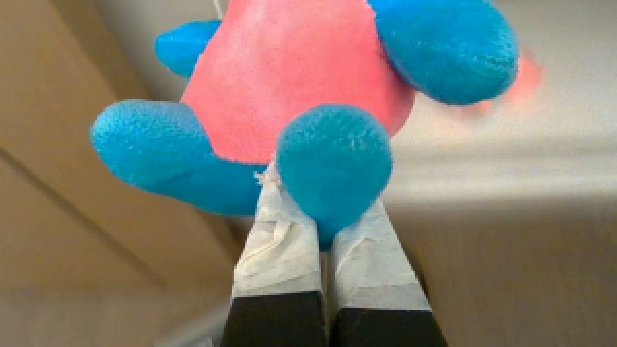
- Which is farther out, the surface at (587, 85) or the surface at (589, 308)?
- The surface at (587, 85), it's more distant.
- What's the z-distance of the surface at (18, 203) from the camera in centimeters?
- 49.9 centimeters.
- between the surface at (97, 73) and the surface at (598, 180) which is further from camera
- The more distant is the surface at (598, 180).
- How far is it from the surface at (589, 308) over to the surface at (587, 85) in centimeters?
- ~41.1 centimeters
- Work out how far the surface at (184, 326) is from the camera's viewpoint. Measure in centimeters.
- The surface at (184, 326) sits about 66.9 centimeters away.
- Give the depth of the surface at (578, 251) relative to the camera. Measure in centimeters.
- Roughly 72.9 centimeters.
